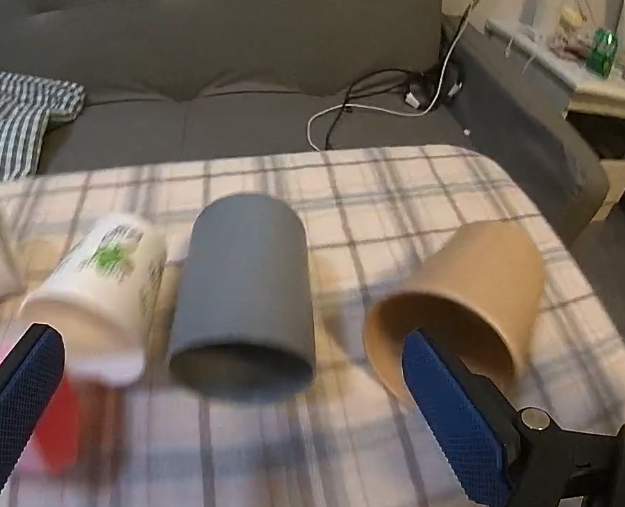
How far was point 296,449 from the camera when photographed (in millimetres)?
205

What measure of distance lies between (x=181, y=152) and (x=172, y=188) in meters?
0.405

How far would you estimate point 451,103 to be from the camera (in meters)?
0.886

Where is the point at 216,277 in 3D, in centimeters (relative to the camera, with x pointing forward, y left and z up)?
(19.4, 4.4, -1.1)

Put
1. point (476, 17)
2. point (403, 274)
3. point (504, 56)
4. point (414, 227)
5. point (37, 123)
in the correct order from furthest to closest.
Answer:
point (476, 17) > point (504, 56) > point (37, 123) > point (414, 227) > point (403, 274)

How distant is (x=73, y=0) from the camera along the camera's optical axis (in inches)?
25.71

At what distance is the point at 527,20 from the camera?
3.277 feet

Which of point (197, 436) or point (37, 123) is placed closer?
point (197, 436)

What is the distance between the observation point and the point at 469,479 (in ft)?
0.258

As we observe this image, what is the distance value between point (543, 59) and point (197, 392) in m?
0.999

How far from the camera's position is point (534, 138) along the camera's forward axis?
0.651 metres

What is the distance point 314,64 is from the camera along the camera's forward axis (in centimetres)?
84.8

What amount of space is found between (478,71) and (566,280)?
24.64 inches

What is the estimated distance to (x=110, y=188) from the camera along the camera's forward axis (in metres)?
0.322

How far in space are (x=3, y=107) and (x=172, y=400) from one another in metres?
0.786

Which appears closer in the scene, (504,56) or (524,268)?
(524,268)

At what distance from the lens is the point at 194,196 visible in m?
0.326

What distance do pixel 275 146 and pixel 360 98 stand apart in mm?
267

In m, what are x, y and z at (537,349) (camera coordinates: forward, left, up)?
(0.259, -0.155, -0.067)

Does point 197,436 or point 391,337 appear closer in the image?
point 197,436

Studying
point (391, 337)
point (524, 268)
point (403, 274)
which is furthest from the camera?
point (403, 274)

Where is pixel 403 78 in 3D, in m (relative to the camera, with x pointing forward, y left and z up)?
(0.898, -0.219, 0.387)

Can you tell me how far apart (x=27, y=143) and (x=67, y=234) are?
0.470m
